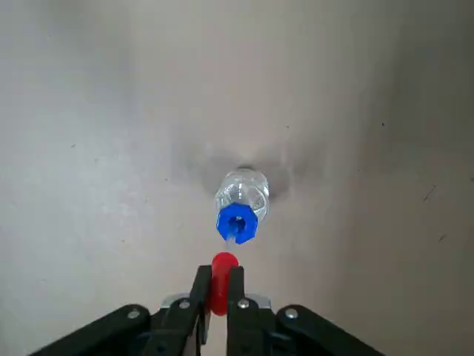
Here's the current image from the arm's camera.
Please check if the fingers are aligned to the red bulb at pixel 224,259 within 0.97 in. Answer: Yep.
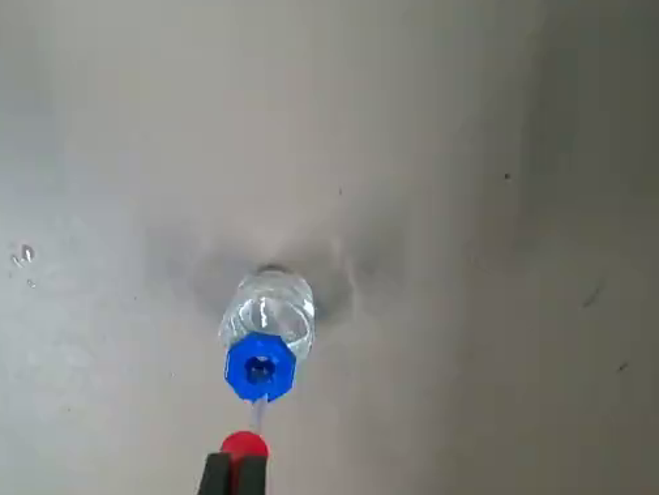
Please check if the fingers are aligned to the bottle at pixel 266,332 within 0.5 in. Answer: Nope.
